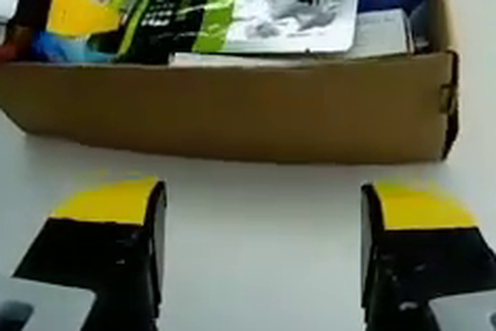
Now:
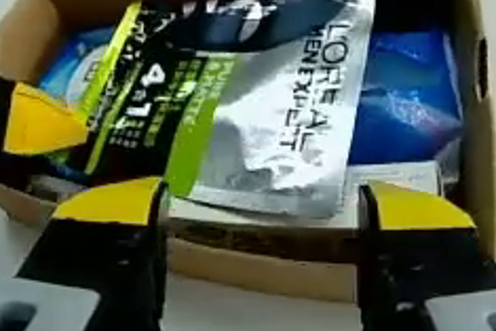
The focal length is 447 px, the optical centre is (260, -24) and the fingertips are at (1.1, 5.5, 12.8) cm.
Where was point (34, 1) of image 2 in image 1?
out of view
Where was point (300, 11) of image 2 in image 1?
out of view
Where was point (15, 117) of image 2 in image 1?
[56, 4]
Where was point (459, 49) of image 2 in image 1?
out of view
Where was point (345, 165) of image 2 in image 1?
[354, 13]
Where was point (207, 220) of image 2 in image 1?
[236, 65]
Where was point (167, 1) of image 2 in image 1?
out of view
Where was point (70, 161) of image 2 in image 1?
[104, 46]
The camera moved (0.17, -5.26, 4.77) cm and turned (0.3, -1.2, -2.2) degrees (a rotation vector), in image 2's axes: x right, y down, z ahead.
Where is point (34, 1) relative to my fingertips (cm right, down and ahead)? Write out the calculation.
Match in image 1: out of view, so can't triangulate
Depth ≈ 29.5 cm
Right of the camera ≈ -16.4 cm
Down from the camera ≈ 1.8 cm
Offset = (right, down, depth) − fingertips = (-16.4, 1.8, 29.5) − (1.1, 5.5, 12.8) = (-17.5, -3.7, 16.7) cm
If I closed now, would that point be between the fingertips? no
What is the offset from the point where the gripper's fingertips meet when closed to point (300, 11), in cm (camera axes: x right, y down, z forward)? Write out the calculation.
Match in image 1: out of view, so can't triangulate
Depth ≈ 22.9 cm
Right of the camera = (x − centre x) × depth / focal length = (300 − 260) × 22.9 / 447 = 2.0 cm
Down from the camera = (y − centre y) × depth / focal length = (11 − (-24)) × 22.9 / 447 = 1.8 cm
Offset = (right, down, depth) − fingertips = (2.0, 1.8, 22.9) − (1.1, 5.5, 12.8) = (0.9, -3.7, 10.1) cm
If I closed now, would that point be between the fingertips? no
